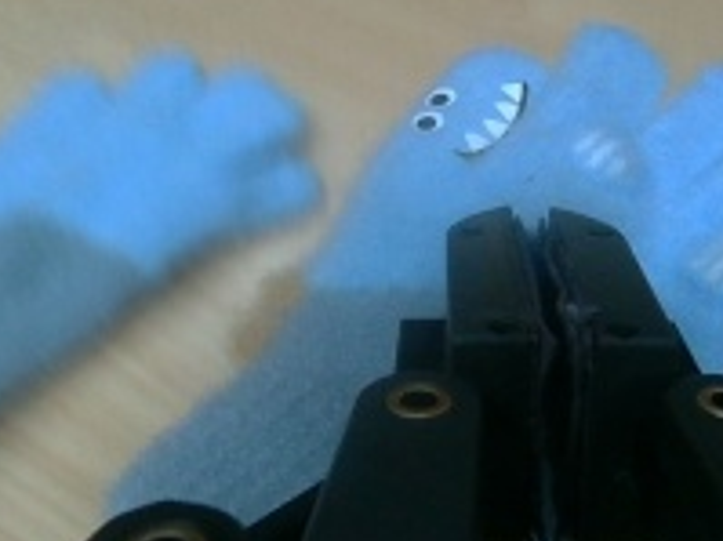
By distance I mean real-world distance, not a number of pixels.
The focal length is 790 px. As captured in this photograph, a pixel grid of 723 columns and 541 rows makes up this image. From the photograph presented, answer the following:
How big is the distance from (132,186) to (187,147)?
1.8 centimetres

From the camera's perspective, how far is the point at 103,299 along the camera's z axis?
195 mm

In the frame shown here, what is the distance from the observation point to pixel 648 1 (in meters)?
0.261

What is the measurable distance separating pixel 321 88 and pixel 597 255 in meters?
0.165

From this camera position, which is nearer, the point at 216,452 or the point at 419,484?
the point at 419,484

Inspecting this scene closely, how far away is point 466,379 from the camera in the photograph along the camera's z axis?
78mm

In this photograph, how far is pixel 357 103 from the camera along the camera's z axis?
0.240 metres

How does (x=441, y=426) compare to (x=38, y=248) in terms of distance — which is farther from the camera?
(x=38, y=248)

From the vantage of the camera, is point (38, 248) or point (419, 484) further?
point (38, 248)

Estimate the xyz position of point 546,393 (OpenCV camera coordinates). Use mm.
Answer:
(20, 13, 84)

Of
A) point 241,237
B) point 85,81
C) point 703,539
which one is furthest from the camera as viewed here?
point 85,81

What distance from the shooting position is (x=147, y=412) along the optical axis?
0.192 metres

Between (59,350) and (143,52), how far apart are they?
105mm

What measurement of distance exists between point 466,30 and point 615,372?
0.202 m

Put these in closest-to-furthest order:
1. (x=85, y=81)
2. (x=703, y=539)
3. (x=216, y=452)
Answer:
(x=703, y=539)
(x=216, y=452)
(x=85, y=81)

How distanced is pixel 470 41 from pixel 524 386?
0.642 feet

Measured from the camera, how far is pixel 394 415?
0.070m

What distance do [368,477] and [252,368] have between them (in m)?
0.135

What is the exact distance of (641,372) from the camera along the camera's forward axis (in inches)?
2.88

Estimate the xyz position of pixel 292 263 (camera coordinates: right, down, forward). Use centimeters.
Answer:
(-1.7, -0.2, 21.1)

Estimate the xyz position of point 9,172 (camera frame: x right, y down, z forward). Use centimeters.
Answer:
(-9.2, -2.6, 21.8)

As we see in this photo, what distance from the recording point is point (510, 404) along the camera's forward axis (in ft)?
0.256

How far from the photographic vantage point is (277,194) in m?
0.214
